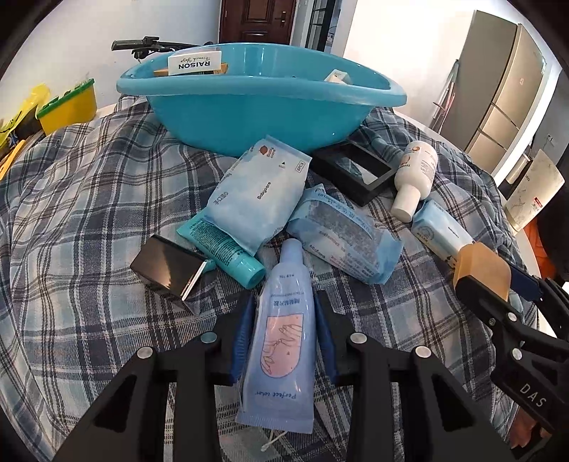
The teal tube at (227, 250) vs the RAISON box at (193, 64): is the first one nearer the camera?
Yes
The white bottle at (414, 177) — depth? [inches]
6.7 in
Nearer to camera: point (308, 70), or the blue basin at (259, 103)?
The blue basin at (259, 103)
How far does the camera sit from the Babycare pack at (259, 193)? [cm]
13.9 cm
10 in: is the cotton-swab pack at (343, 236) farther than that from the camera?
No
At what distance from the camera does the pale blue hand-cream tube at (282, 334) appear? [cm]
8.3 cm
